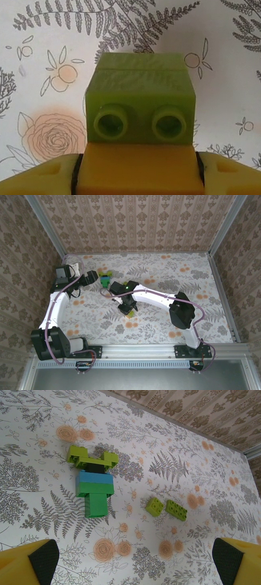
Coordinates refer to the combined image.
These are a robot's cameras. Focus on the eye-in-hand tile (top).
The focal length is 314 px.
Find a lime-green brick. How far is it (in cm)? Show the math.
Location: (140, 100)
Edge pixels: (85, 97), (195, 100)
Size in the image = sqrt((195 - 85)^2 + (100 - 97)^2) = 110 px
Physical size: about 3.2 cm
Depth = focal length * physical size / size in the image = 314 * 3.2 / 110 = 9.1 cm
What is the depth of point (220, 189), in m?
0.070
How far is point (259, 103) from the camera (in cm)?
17.2
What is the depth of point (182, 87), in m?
0.094
